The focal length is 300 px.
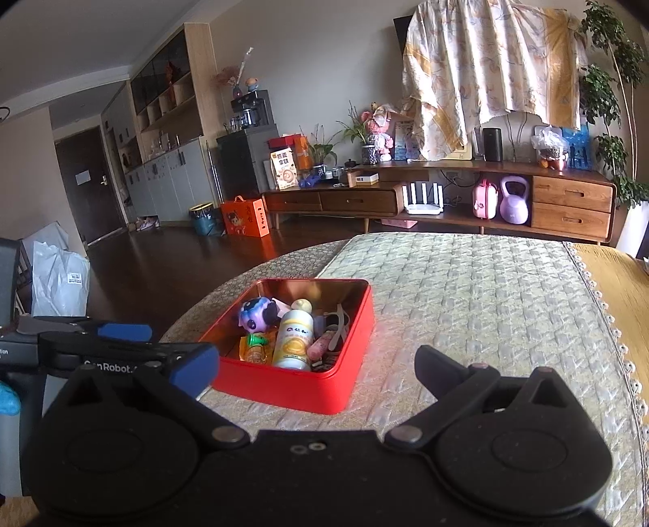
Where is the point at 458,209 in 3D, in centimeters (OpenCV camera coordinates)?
(89.6, -43.0, 175.2)

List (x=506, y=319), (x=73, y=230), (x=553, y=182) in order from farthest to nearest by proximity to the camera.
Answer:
(x=73, y=230)
(x=553, y=182)
(x=506, y=319)

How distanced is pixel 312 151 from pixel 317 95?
1.592 ft

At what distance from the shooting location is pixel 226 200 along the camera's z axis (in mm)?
2764

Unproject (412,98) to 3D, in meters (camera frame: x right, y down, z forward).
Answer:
(0.585, -1.111, 1.588)

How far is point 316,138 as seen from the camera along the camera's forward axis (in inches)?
89.82

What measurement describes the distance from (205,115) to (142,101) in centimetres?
151.4

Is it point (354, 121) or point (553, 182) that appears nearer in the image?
point (553, 182)

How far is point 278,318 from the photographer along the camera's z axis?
16.70 inches

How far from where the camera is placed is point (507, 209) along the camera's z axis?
1425 millimetres

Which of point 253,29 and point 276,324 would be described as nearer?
point 276,324

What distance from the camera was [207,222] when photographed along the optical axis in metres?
2.84

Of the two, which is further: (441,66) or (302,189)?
(302,189)

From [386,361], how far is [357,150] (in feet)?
6.73

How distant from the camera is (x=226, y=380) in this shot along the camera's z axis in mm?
330

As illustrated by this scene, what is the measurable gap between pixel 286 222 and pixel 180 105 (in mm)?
1785

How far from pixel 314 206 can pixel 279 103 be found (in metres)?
1.04

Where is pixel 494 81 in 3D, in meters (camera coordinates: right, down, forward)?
(1.020, -1.130, 1.256)

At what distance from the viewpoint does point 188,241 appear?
2.89 metres

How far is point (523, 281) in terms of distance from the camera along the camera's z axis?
43.2 cm

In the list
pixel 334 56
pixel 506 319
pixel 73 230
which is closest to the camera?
pixel 506 319

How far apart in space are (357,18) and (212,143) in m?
1.82

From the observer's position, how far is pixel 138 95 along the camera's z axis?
304.8 cm
